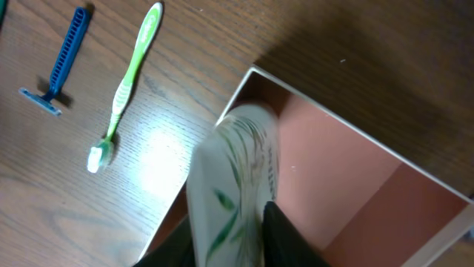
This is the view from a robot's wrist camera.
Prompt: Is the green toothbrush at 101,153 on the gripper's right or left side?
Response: left

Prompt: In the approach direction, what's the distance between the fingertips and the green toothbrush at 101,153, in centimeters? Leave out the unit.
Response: 15.1

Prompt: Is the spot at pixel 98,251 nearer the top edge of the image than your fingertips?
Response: no

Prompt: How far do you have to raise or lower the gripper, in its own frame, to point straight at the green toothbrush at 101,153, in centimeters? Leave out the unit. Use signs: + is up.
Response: -5.5

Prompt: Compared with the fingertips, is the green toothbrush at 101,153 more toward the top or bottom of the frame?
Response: top

